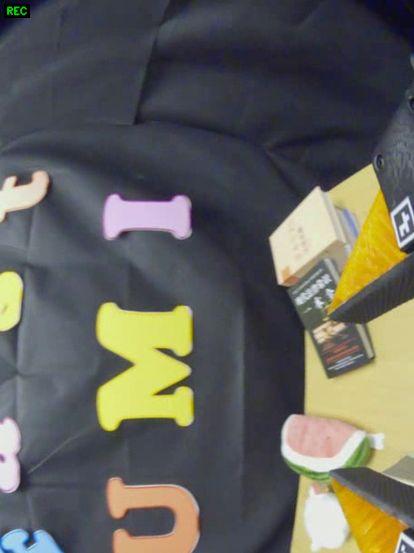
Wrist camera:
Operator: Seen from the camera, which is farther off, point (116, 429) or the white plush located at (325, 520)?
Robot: Point (116, 429)
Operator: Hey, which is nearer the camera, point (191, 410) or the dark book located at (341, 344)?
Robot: The dark book located at (341, 344)
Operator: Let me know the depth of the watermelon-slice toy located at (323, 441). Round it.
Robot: Approx. 53 cm
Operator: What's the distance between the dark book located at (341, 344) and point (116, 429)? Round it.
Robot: Approx. 72 cm
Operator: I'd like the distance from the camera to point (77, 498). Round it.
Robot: Approx. 61 cm
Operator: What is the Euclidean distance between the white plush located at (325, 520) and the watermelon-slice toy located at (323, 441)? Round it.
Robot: Approx. 20 cm
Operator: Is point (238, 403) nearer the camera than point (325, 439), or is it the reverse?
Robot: Point (325, 439)
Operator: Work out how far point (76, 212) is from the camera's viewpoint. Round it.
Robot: Approx. 88 cm
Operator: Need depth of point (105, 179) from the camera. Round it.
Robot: Approx. 92 cm
